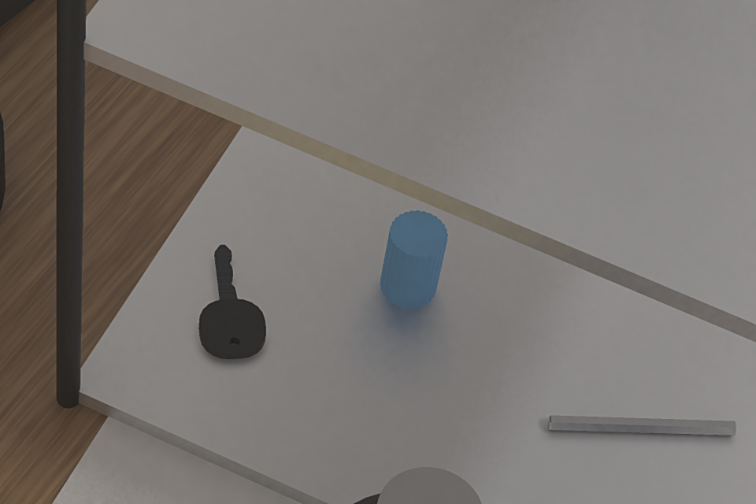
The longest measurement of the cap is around 3.7 centimeters.
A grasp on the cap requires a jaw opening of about 2.0 centimeters.
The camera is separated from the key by 80.5 centimeters.
